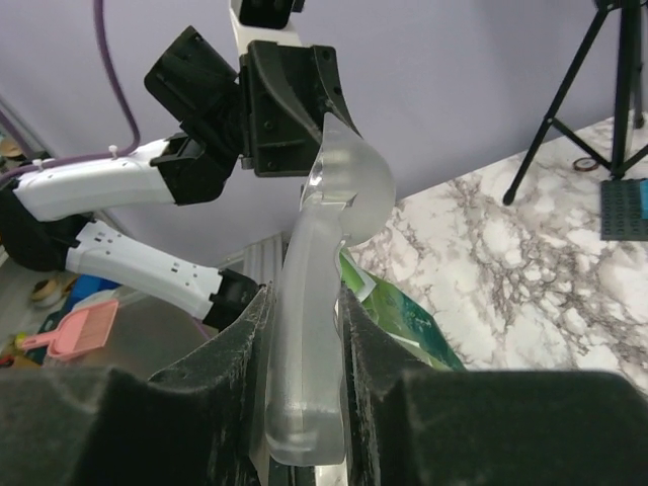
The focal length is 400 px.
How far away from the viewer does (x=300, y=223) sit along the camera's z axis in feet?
0.56

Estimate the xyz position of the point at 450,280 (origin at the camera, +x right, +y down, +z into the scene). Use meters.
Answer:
(0.193, 0.056, 0.620)

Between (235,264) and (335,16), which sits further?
(235,264)

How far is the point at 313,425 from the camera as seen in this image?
0.326ft

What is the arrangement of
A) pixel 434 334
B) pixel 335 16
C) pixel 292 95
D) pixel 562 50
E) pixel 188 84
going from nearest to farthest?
pixel 292 95 → pixel 188 84 → pixel 434 334 → pixel 335 16 → pixel 562 50

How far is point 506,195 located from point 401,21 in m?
0.34

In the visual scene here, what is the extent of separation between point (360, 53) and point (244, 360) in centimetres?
68.7

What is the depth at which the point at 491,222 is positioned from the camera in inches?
26.61

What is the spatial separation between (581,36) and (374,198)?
0.73m

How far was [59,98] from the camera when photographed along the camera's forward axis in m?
0.66

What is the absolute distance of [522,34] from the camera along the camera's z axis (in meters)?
0.68

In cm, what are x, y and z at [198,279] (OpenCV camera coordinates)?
(-18.2, 4.9, 56.4)

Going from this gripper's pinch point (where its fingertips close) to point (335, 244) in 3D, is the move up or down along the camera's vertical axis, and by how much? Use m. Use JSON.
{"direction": "up", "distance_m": 0.020}

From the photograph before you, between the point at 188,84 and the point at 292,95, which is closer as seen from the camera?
the point at 292,95

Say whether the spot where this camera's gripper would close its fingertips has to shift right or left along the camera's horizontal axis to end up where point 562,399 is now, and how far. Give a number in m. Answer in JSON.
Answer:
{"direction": "right", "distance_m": 0.025}

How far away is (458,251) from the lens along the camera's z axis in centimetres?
65.8

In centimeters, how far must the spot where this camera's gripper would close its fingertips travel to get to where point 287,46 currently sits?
23.9

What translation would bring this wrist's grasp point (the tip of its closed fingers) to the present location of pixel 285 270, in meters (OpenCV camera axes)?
(-0.009, -0.010, -0.001)

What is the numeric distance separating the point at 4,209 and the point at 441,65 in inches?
26.67

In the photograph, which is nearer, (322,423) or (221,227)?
(322,423)

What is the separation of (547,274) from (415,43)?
43.1cm

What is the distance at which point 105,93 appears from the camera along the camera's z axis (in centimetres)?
65.8

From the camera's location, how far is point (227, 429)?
0.217 ft

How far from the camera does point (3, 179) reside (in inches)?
17.54

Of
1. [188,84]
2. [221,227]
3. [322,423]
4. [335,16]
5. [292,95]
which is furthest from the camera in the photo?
[221,227]

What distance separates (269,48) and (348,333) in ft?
0.85

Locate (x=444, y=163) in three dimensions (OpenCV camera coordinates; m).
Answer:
(0.242, -0.167, 0.813)
